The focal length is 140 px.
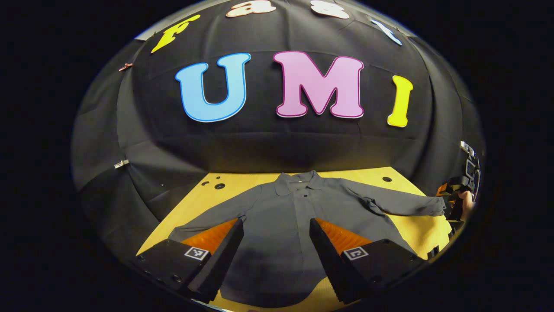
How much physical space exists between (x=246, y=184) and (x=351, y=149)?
517 millimetres

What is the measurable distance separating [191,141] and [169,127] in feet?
0.524

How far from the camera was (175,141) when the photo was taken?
1.890 ft

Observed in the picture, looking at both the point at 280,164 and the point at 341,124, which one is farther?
the point at 280,164

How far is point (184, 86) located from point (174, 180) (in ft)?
1.900

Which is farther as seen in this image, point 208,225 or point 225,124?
point 225,124

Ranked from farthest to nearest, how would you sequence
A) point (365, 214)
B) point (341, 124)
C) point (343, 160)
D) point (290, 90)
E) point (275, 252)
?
point (343, 160) > point (341, 124) > point (290, 90) > point (365, 214) > point (275, 252)

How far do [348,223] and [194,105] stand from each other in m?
0.747

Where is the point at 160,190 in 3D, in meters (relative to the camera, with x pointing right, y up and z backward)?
(-0.668, -0.205, -0.574)

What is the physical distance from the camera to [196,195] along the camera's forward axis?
525 millimetres

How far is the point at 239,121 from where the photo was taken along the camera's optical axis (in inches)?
20.57

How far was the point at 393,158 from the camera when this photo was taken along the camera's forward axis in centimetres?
58.3

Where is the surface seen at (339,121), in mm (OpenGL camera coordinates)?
(253, 170, -493)

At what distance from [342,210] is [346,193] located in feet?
0.335

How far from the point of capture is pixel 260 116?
1.659 feet

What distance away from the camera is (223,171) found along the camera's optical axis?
70.1cm

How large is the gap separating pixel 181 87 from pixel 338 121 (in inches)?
26.89

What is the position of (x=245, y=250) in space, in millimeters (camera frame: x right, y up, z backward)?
(-80, -264, -278)

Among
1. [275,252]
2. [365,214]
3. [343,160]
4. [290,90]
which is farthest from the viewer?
[343,160]

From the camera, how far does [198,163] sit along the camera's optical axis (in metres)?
0.670

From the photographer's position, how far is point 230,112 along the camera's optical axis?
0.492 metres

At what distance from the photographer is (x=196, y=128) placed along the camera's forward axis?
54.1 centimetres

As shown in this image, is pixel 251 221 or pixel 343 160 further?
pixel 343 160
